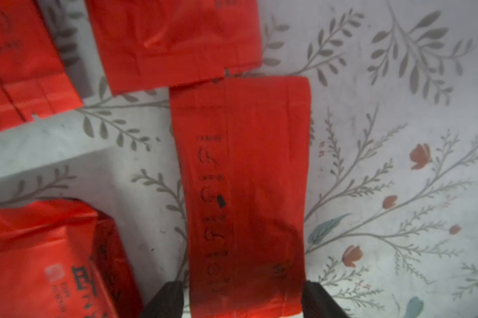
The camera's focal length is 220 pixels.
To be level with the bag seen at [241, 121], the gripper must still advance 1.6 centimeters.
